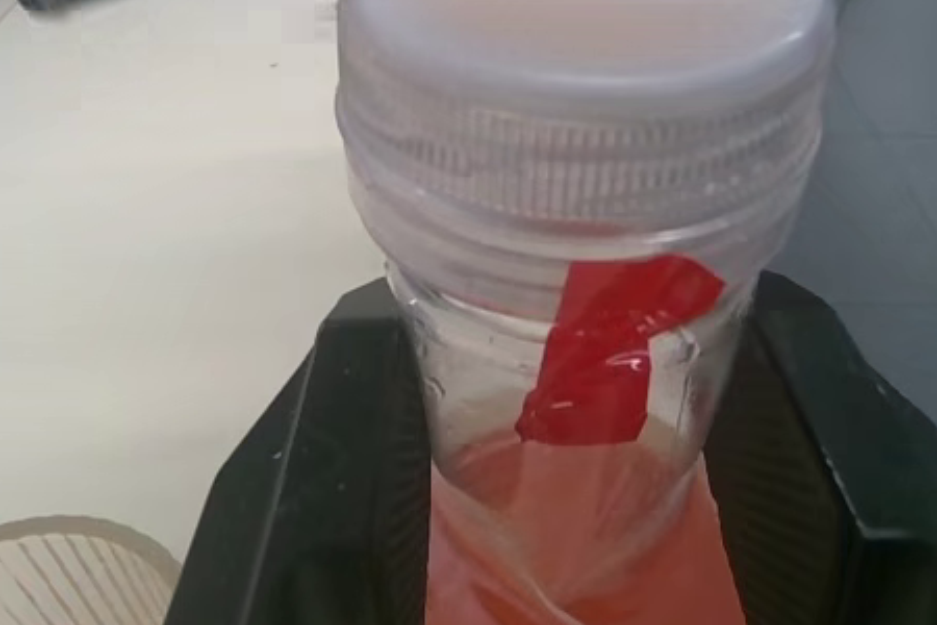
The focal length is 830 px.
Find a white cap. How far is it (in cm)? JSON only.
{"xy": [640, 126], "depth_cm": 5.2}
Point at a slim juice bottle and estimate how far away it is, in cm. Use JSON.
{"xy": [598, 198], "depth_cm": 5.4}
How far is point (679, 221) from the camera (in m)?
0.06
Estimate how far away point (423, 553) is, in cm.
7.1
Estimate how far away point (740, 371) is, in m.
0.07
